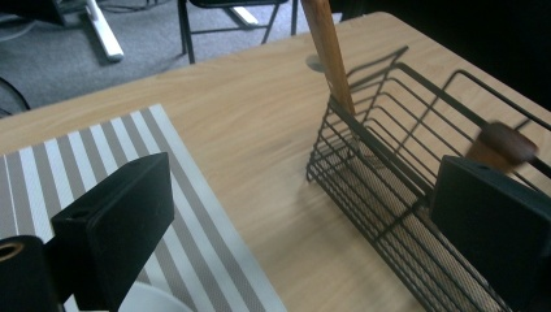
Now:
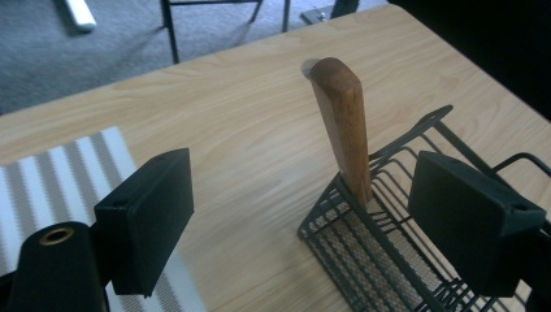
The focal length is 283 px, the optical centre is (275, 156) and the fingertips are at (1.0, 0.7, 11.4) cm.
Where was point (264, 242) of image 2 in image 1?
[280, 182]
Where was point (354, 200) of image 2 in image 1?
[342, 110]
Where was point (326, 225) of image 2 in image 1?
[332, 169]
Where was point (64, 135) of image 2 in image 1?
[120, 110]
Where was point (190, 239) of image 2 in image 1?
[219, 181]
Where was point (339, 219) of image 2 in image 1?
[343, 163]
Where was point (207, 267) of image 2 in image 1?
[234, 199]
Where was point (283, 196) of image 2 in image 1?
[295, 151]
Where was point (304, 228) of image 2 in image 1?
[313, 169]
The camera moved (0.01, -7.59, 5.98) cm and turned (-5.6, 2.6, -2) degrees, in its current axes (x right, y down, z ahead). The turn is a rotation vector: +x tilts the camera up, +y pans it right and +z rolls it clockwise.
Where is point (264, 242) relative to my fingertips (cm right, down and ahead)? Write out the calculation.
In image 1: (280, 182)
Lens distortion: small
Without the rotation = (280, 182) rotated by (5.6, -2.6, 2) degrees = (267, 154)
Parallax in y = 154 - 242 = -88 px
Pixels from centre = 154 - 156 = -2 px
Depth = (focal length × move down - pixels from centre × move ahead) / parallax = (283 × (-7.59) - (-2) × 5.98) / (-88) = (-2147.97 - (-11.96)) / (-88) = -2136.01 / (-88) = 24.3 cm
Right of the camera = (x - centre x) × depth / focal length = (264 - 275) × 24.3 / 283 = -0.9 cm
Down from the camera = (y - centre y) × depth / focal length = (242 - 156) × 24.3 / 283 = 7.4 cm
Offset = (right, down, depth) - fingertips = (-0.9, 7.4, 24.3) - (1.0, 0.7, 11.4) = (-1.9, 6.7, 12.9) cm
Between the fingers? no
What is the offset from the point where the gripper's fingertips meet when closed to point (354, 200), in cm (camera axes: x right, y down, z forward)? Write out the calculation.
In image 1: (342, 110)
Lens distortion: small
Without the rotation = (342, 110) rotated by (5.6, -2.6, 2) degrees = (332, 84)
Parallax in y = 84 - 200 = -116 px
Pixels from centre = 84 - 156 = -72 px
Depth = (focal length × move down - pixels from centre × move ahead) / parallax = (283 × (-7.59) - (-72) × 5.98) / (-116) = (-2147.97 - (-430.56)) / (-116) = -1717.41 / (-116) = 14.8 cm
Right of the camera = (x - centre x) × depth / focal length = (354 - 275) × 14.8 / 283 = 4.1 cm
Down from the camera = (y - centre y) × depth / focal length = (200 - 156) × 14.8 / 283 = 2.3 cm
Offset = (right, down, depth) - fingertips = (4.1, 2.3, 14.8) - (1.0, 0.7, 11.4) = (3.1, 1.6, 3.4) cm
Between the fingers? no
